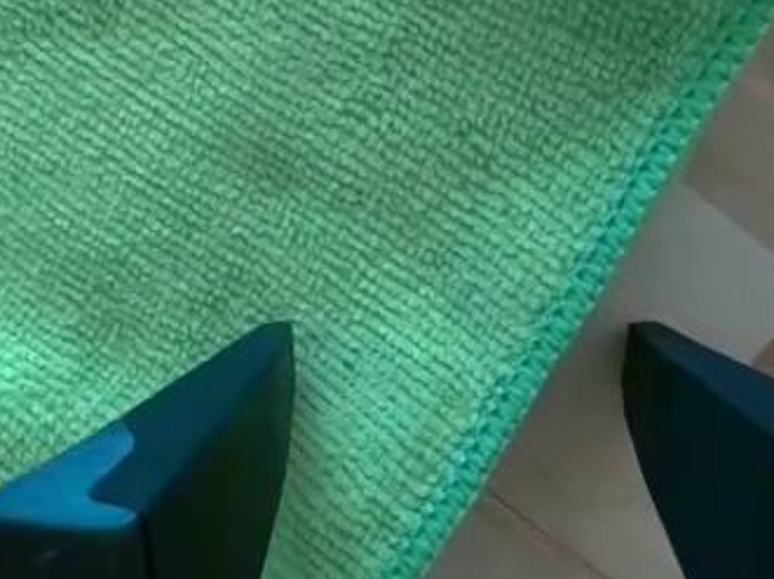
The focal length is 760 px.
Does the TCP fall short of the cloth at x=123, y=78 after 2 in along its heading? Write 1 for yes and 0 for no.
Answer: 0
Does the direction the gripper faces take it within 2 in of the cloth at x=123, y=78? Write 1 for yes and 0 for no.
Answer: 0
